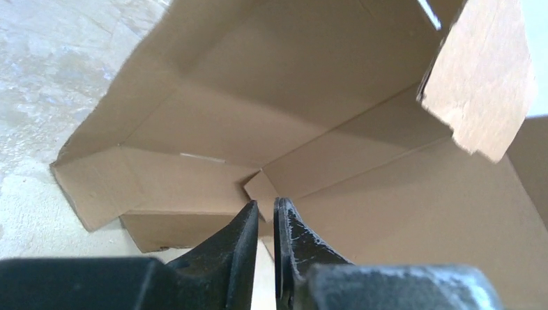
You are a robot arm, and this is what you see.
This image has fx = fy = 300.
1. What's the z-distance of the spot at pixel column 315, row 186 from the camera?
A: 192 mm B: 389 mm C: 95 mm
B
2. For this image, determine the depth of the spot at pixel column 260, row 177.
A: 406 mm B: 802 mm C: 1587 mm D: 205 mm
A
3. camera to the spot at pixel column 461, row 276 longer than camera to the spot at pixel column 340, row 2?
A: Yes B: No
B
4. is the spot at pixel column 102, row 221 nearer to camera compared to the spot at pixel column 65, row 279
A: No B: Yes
A
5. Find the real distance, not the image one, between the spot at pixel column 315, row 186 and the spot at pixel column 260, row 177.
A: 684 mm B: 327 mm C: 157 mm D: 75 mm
D
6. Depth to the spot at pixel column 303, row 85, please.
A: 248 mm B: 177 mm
A
